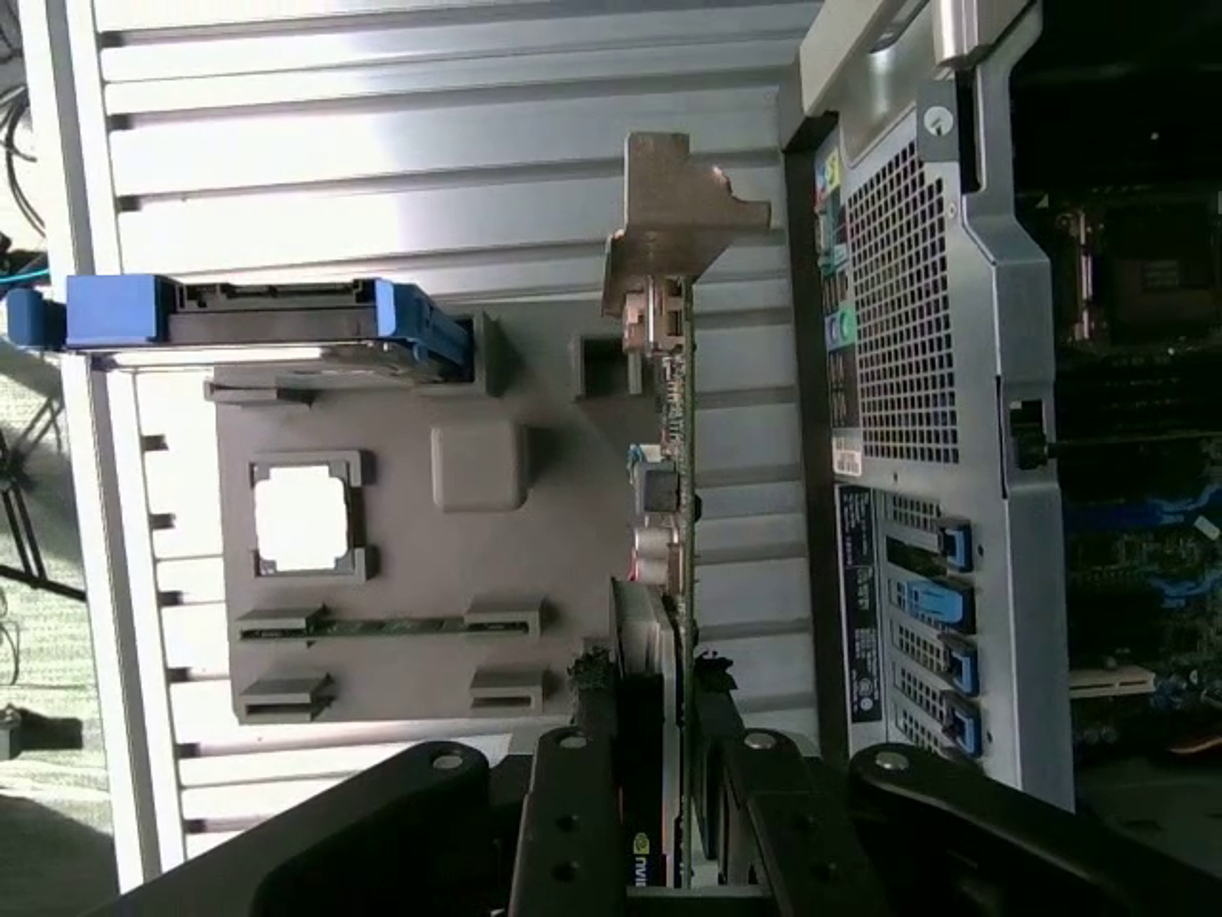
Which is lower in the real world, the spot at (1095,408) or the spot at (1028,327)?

the spot at (1095,408)

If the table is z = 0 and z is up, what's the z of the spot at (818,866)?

29.7 centimetres

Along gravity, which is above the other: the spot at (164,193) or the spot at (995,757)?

the spot at (995,757)

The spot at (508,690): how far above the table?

2.2 centimetres

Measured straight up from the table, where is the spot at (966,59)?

14.5 centimetres

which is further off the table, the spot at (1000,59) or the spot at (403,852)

the spot at (403,852)

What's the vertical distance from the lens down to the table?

37.2 centimetres

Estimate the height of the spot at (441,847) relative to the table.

28.0 centimetres

